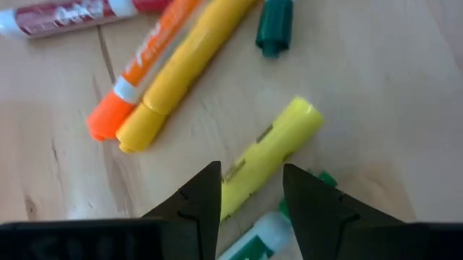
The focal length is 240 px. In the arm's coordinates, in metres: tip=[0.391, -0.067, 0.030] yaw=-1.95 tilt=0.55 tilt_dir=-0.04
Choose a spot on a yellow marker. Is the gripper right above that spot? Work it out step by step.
Yellow marker: pixel (268, 153)
Spot straight below the gripper: (256, 172)
Error right in the image ≈ 0.006 m
Error up in the image ≈ 0.009 m
Image right, in the arm's axes = (cos(yaw), sin(yaw)) = (cos(-1.95), sin(-1.95)) = (-0.370, -0.929)
Image up, in the arm's axes = (-sin(yaw), cos(yaw)) = (0.929, -0.370)
Move = error right × image right + error up × image up = 0.006 × (-0.370, -0.929) + 0.009 × (0.929, -0.370) = (0.006, -0.009) m
Target = tip + move = (0.391, -0.067) + (0.006, -0.009) = (0.397, -0.076) m
Distance to move = √(0.006² + (-0.009)²) = 0.011 m
Lined up (within 0.02 m)? 0.011 < 0.02, so yes
